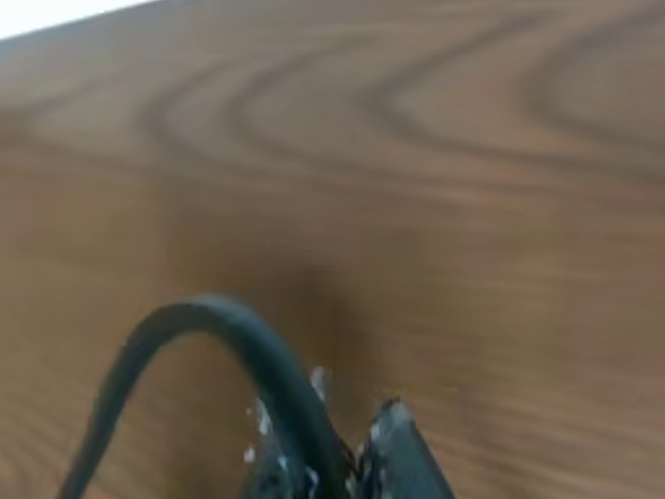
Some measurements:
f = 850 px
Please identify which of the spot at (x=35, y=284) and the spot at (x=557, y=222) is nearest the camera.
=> the spot at (x=557, y=222)
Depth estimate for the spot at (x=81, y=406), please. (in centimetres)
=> 50.8cm
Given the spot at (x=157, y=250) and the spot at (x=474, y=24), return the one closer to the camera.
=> the spot at (x=474, y=24)
